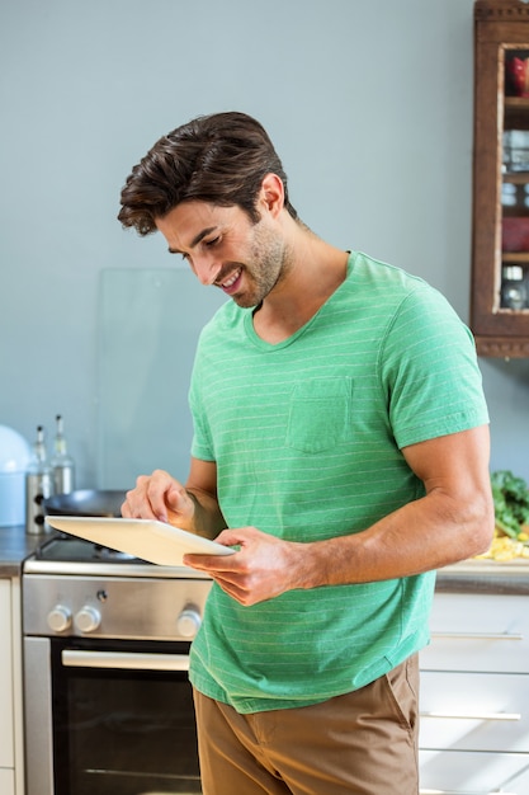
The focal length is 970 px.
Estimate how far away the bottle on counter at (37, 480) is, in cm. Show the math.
Opposite edges: (39, 425), (39, 535)
Actual size ≈ 28.4 cm
Size in pixels = 535 - 425 = 110 px
Distance = focal length · actual size / size in pixels = 970 · 28.4 / 110 = 250.4 cm
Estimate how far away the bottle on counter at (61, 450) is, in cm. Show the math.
Opposite edges: (58, 413), (64, 494)
Actual size ≈ 22.0 cm
Size in pixels = √((64 - 58)² + (494 - 413)²) = 81 px
Distance = focal length · actual size / size in pixels = 970 · 22.0 / 81 = 263.5 cm
